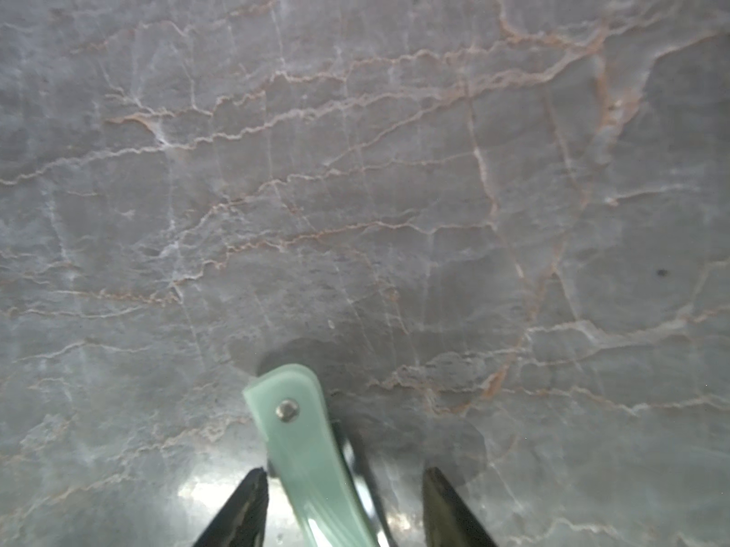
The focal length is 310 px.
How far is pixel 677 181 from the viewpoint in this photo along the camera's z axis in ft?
0.30

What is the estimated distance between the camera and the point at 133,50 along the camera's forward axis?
9.3 cm

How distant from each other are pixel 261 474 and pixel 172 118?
105 mm

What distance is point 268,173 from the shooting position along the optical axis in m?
0.10

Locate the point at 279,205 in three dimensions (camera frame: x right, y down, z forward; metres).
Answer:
(-0.027, -0.020, 0.095)

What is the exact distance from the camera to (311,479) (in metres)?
0.09

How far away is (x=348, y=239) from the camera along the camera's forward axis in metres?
0.10

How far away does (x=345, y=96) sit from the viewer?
9.2 cm

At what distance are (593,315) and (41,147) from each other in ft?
0.60

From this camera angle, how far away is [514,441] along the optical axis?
9.8 centimetres

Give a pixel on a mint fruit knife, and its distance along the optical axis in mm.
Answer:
(300, 426), 93 mm

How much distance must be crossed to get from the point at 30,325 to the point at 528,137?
17.3cm

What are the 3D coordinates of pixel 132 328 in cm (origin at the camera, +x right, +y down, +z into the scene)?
(-7.9, 1.8, 9.9)

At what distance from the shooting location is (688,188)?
9.2 cm

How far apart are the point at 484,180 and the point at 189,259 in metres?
0.10
